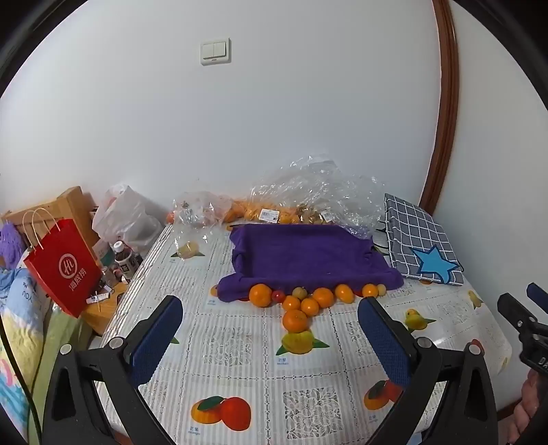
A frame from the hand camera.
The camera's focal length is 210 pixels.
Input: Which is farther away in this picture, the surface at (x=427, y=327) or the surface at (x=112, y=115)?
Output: the surface at (x=112, y=115)
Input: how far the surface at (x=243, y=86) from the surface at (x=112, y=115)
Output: around 0.480 m
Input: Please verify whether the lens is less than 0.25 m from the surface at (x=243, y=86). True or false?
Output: false
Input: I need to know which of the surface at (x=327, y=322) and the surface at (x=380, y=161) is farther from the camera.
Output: the surface at (x=380, y=161)
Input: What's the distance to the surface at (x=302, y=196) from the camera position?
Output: around 0.644 m
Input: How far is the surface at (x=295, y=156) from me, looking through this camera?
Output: around 0.632 m
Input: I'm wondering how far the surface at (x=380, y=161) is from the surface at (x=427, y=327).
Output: around 0.560 m
